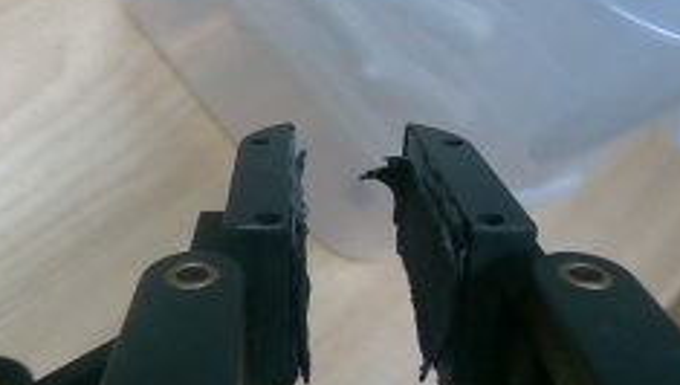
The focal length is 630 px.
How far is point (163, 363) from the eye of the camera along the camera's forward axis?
60mm

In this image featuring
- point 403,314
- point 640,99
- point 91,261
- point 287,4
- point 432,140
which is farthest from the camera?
point 403,314

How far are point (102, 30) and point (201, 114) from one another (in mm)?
56

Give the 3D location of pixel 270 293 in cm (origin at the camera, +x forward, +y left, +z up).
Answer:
(8.3, 0.9, -1.3)

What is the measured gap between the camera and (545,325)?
0.239ft

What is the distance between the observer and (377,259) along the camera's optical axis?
26.4 centimetres

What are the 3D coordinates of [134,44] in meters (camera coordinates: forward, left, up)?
(0.266, 0.089, 0.064)

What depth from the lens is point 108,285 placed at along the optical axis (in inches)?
9.31

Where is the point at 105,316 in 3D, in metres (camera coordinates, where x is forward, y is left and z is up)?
(0.233, 0.089, -0.047)

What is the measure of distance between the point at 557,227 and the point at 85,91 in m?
0.22

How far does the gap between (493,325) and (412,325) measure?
0.18 meters

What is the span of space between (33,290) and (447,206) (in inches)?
7.59

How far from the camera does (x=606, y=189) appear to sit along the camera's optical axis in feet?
1.00

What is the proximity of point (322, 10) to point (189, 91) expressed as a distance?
12.9 cm

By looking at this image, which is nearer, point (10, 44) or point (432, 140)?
point (432, 140)

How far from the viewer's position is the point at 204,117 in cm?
26.5

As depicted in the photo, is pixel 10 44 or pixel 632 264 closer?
pixel 10 44

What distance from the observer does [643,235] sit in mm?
303

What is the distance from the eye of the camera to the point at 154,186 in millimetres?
251

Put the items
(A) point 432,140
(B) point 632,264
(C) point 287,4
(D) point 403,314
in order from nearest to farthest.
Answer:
(A) point 432,140, (C) point 287,4, (D) point 403,314, (B) point 632,264

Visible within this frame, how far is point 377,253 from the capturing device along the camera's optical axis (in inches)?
10.34

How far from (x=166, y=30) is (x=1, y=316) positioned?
126 millimetres

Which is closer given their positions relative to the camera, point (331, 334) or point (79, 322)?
point (79, 322)
